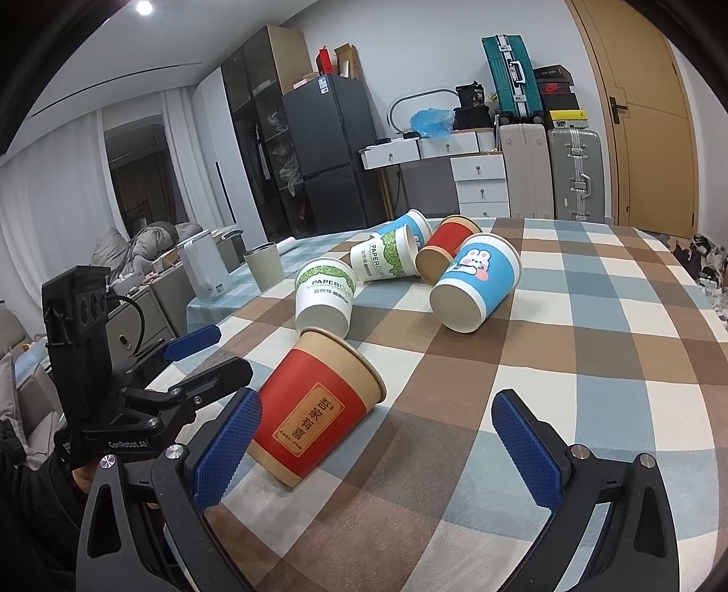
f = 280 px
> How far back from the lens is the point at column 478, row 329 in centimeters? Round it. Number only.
25
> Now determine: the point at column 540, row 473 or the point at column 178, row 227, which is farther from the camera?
point at column 178, row 227
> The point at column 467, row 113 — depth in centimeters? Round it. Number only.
143
